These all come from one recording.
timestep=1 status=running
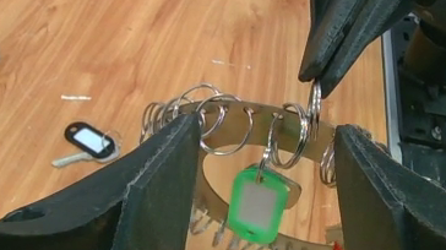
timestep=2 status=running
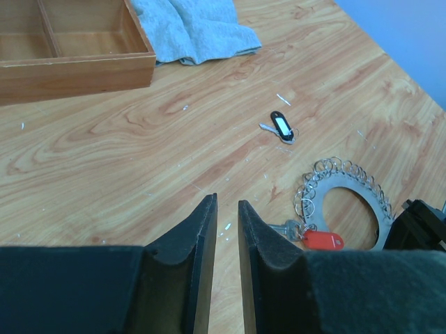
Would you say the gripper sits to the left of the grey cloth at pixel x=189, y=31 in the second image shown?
No
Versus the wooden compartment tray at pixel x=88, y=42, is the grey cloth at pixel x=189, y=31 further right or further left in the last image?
Right
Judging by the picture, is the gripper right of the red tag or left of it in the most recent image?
Left
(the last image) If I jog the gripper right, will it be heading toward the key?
Yes
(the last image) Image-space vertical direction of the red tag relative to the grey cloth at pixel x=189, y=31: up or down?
Down
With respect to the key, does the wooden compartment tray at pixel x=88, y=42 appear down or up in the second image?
Up
